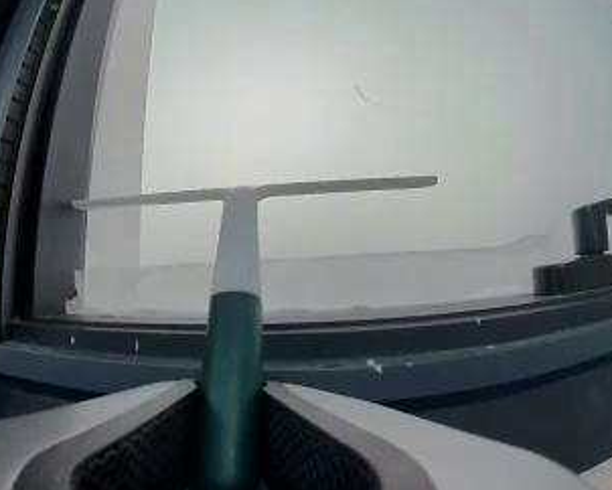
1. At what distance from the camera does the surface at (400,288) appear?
approx. 20.7 cm
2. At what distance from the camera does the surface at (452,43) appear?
approx. 24.7 cm
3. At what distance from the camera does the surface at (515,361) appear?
approx. 13.4 cm
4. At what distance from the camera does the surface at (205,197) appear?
approx. 20.0 cm
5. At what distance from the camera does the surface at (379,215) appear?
approx. 21.3 cm
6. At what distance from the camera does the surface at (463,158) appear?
approx. 22.7 cm
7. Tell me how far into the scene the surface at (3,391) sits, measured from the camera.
approx. 10.4 cm
